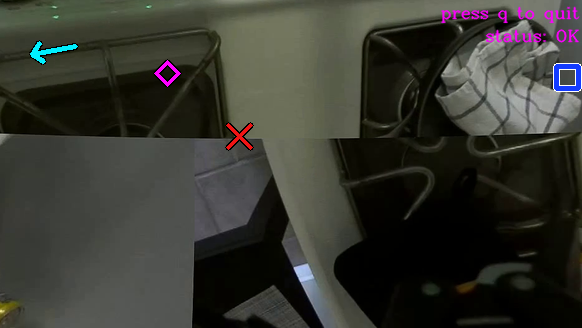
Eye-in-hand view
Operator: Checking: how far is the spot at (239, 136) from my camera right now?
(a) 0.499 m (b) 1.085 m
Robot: (a)
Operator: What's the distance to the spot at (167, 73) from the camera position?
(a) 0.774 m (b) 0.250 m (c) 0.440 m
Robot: (c)
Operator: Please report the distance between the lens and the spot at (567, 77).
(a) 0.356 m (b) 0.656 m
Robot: (b)
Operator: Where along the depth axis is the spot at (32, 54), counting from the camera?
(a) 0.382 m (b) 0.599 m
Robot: (a)
